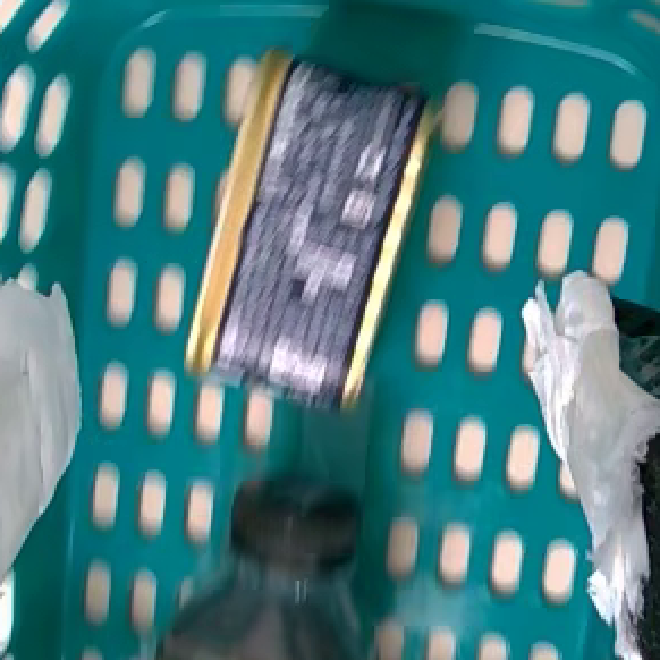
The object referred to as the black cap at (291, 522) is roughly 0.04 m long.
